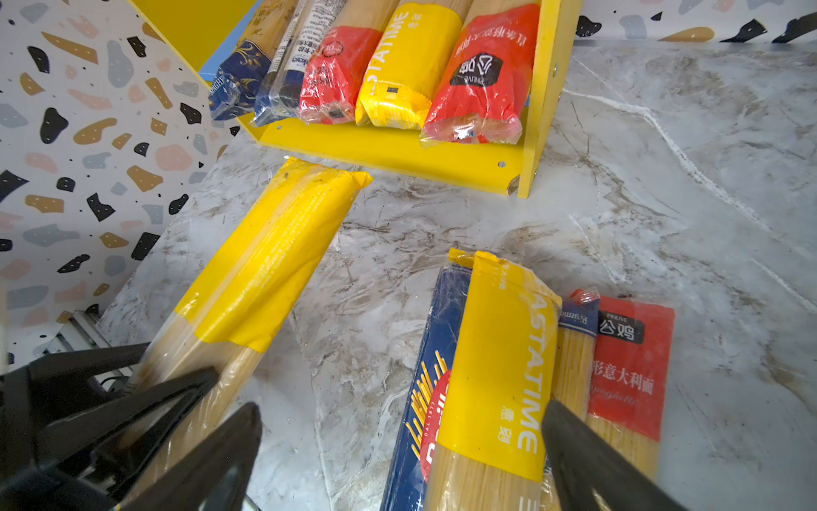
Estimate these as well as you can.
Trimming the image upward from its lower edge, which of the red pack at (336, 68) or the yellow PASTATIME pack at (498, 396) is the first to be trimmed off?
the yellow PASTATIME pack
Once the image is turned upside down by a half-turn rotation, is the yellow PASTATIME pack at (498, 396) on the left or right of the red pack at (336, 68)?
left
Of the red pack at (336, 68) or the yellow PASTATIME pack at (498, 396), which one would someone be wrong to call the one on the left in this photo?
the yellow PASTATIME pack
